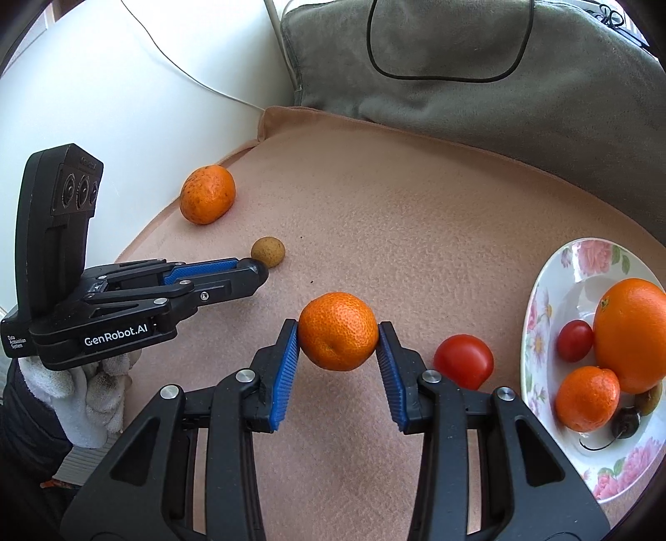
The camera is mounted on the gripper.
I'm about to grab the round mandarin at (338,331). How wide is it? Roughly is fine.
4 cm
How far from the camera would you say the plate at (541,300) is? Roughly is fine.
11 cm
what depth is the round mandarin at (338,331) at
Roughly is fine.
10 cm
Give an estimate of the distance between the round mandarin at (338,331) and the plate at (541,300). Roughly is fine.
11 cm
